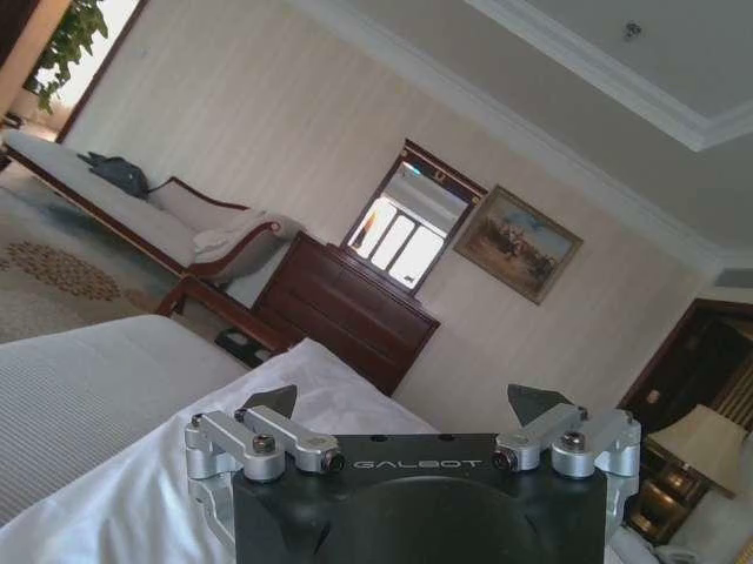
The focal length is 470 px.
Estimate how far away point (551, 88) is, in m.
2.861
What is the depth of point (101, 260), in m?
2.925
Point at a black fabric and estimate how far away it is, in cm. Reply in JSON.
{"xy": [121, 173], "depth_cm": 335.5}
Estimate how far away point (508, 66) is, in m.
2.905
